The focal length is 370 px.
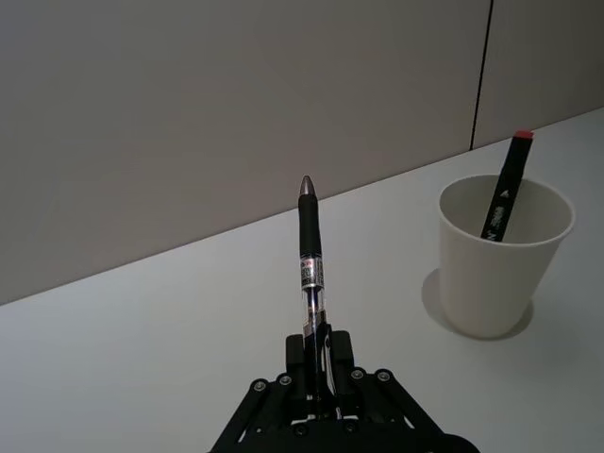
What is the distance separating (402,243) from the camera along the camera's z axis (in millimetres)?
406

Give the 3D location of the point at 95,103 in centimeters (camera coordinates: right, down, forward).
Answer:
(-18.8, -10.7, 33.4)

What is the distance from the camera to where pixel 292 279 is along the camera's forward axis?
1.247ft

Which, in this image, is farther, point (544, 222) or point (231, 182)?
point (231, 182)

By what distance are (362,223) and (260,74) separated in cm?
20.1

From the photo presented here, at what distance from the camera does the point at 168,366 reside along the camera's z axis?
0.314 metres

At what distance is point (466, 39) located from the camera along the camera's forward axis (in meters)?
0.452

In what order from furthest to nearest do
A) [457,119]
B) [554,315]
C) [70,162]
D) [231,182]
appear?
[457,119] → [231,182] → [70,162] → [554,315]

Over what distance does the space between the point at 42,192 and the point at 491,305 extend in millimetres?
407

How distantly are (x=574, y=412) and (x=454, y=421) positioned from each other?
8.1cm

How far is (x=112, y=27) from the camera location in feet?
1.019

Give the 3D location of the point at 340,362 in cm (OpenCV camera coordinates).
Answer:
(1.6, 6.3, 16.6)

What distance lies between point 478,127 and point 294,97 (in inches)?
11.63

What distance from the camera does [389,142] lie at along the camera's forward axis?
1.610ft

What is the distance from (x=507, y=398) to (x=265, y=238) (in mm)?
279

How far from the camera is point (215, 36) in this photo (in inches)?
13.58

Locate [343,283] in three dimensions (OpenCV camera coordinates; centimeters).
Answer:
(3.8, 6.2, 36.7)

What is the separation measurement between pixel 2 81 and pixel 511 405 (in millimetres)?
463

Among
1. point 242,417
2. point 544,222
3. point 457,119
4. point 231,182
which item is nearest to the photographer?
point 242,417

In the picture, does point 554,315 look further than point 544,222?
Yes

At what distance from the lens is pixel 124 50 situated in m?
0.322

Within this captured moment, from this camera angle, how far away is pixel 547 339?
295mm
